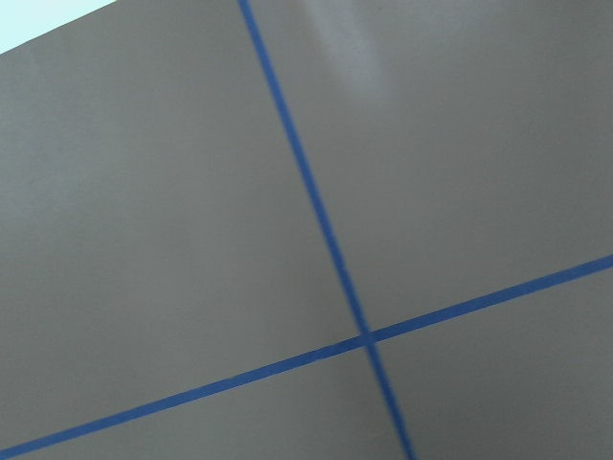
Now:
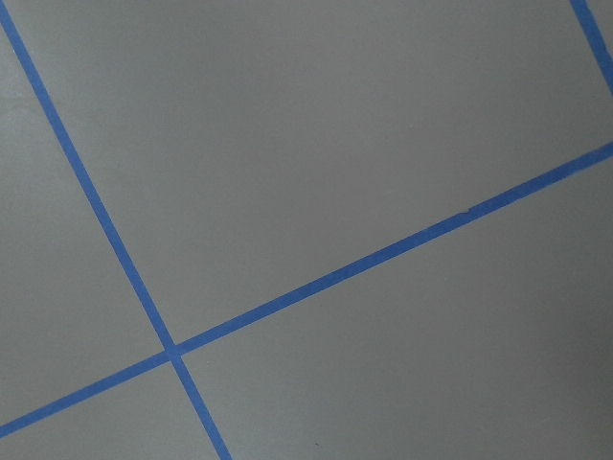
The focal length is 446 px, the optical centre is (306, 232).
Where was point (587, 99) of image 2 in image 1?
[329, 303]
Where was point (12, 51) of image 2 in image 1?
out of view
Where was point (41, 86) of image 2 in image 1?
out of view
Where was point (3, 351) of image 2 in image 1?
out of view
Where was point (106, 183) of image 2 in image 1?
out of view
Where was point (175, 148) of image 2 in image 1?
[22, 289]
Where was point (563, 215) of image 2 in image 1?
[304, 394]
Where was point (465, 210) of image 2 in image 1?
[230, 377]
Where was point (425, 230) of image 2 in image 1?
[197, 388]
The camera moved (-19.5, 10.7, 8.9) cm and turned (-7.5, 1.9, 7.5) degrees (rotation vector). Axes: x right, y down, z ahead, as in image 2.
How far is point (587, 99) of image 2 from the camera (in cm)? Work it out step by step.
In image 1: (329, 303)
Lens distortion: small
With the camera's turn undone = (329, 303) rotated by (7.5, -1.9, -7.5) degrees = (319, 242)
Shift in x = 319 − 587 = -268 px
Pixels from centre = 319 − 306 = 13 px
Depth = (focal length × move right − pixels from centre × move ahead) / shift = (446 × (-19.5) − 13 × 8.9) / (-268) = (-8697 − 115.7) / (-268) = -8812.7 / (-268) = 32.9 cm
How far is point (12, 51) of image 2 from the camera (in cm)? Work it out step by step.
In image 1: out of view, so can't triangulate
Estimated depth ≈ 37.3 cm
